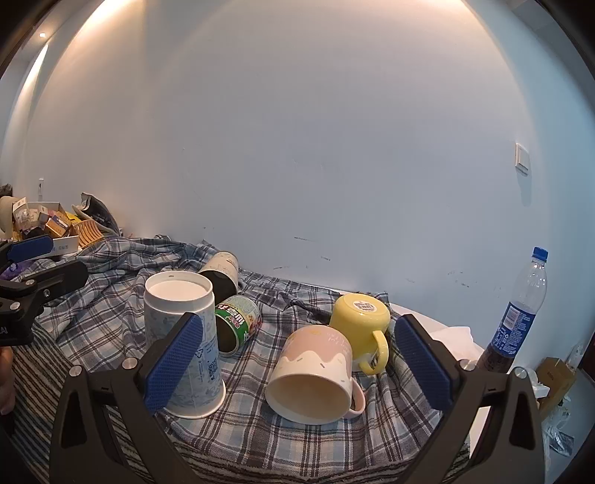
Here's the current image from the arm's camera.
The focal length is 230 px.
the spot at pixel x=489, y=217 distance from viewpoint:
50.2 cm
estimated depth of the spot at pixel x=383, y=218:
53.4 cm
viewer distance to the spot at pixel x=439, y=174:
49.2 cm
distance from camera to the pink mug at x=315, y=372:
17.3 cm
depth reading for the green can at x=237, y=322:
27.2 cm
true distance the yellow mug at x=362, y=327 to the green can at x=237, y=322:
15.8 cm
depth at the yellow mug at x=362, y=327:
27.1 cm
